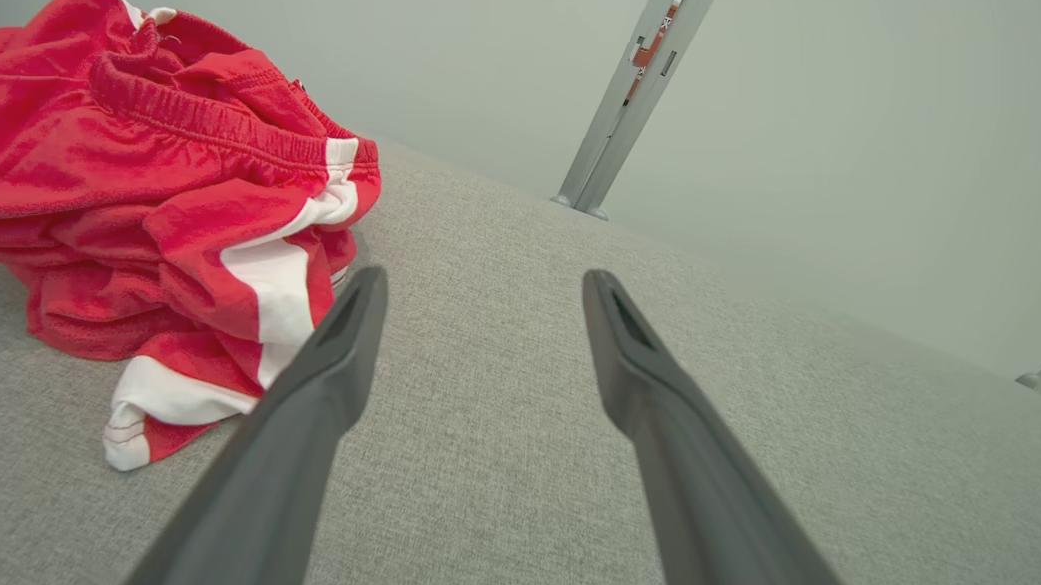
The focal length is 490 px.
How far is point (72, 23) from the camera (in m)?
0.244
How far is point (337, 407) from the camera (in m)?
0.078
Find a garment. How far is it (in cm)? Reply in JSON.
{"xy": [116, 160], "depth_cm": 18.7}
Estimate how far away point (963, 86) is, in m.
0.651
